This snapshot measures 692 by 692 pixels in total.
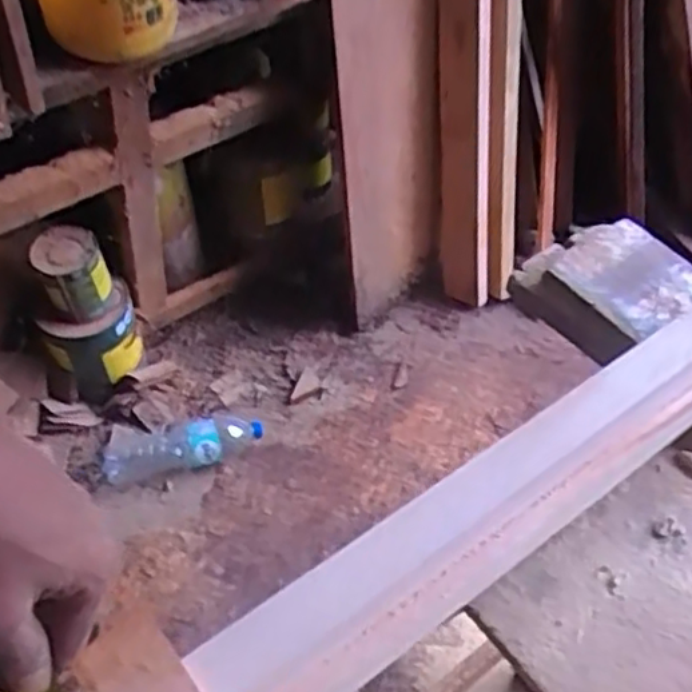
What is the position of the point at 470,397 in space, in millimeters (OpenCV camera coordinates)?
(253, 104, 1689)

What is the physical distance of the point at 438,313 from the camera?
6.202 feet

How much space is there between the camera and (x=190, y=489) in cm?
154.3

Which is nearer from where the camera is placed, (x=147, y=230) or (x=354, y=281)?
(x=147, y=230)

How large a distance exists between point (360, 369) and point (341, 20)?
73.4 centimetres

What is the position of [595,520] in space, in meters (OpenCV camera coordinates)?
(0.185, 0.130, 0.617)

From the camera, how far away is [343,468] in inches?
61.94

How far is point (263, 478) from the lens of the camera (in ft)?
5.127

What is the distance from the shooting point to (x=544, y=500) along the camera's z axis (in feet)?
1.768

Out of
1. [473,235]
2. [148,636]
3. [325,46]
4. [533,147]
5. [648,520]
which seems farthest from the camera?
[533,147]

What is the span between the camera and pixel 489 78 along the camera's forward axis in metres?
1.450

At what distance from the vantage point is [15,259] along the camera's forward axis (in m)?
1.487

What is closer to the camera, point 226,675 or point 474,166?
point 226,675

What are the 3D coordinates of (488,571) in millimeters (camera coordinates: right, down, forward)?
(90, 142, 527)

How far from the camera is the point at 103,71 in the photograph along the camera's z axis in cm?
103.2

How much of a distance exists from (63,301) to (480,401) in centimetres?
80.7

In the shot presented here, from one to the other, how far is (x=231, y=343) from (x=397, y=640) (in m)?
1.338

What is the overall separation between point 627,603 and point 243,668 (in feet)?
0.926

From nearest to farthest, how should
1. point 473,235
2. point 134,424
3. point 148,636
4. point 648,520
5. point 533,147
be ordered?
point 148,636, point 648,520, point 134,424, point 473,235, point 533,147

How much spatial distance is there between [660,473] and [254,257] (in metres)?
1.245

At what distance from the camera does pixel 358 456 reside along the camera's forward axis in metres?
1.604

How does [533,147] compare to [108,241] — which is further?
[533,147]

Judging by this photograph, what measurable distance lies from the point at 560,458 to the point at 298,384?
1.215 meters
